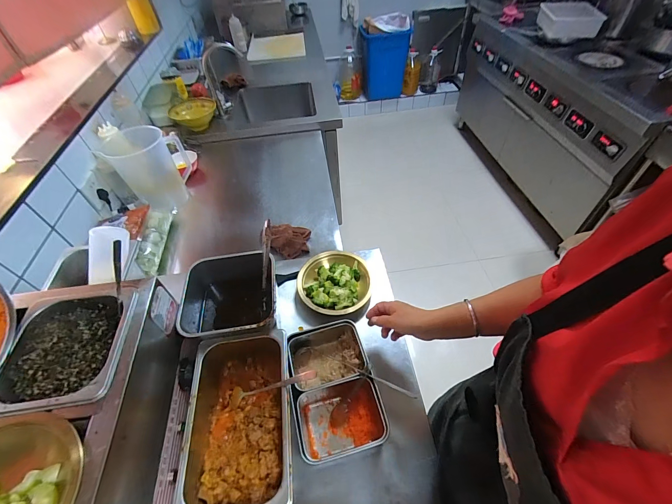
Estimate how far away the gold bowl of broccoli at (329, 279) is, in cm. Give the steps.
Edges: (296, 283), (370, 283)
Physical size across the line of sight ≈ 17.7 cm
Size in pixels = 370 - 296 = 74 px
Focal length ≈ 310 px
Depth = focal length · physical size / size in pixels = 310 · 17.7 / 74 = 74.1 cm
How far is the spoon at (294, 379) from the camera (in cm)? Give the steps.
Edges: (230, 401), (316, 371)
Physical size across the line of sight ≈ 15.6 cm
Size in pixels = √((316 - 230)² + (401 - 371)²) = 91 px
Depth = focal length · physical size / size in pixels = 310 · 15.6 / 91 = 53.1 cm
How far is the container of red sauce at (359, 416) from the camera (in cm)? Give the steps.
Edges: (297, 433), (383, 408)
Physical size across the line of sight ≈ 15.5 cm
Size in pixels = √((383 - 297)² + (433 - 408)²) = 90 px
Depth = focal length · physical size / size in pixels = 310 · 15.5 / 90 = 53.4 cm
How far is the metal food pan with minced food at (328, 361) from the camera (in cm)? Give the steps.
Edges: (289, 365), (361, 343)
Physical size across the line of sight ≈ 14.9 cm
Size in pixels = √((361 - 289)² + (365 - 343)²) = 75 px
Depth = focal length · physical size / size in pixels = 310 · 14.9 / 75 = 61.6 cm
